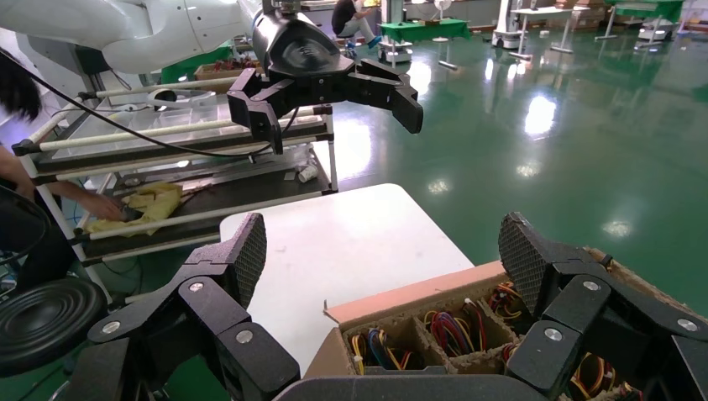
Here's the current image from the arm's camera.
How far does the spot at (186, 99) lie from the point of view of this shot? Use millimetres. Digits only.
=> 1716
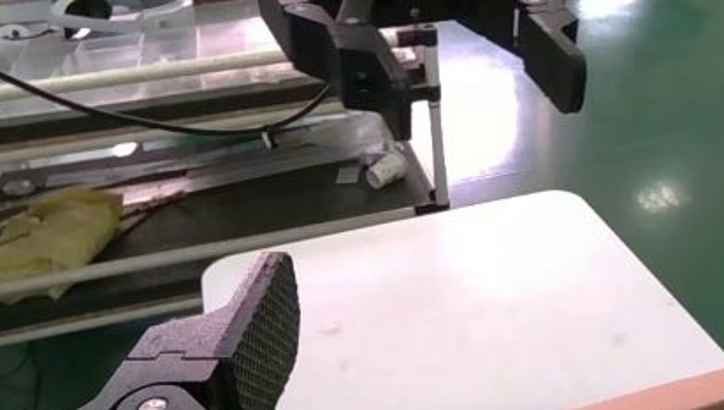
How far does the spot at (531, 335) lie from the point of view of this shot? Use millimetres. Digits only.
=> 925
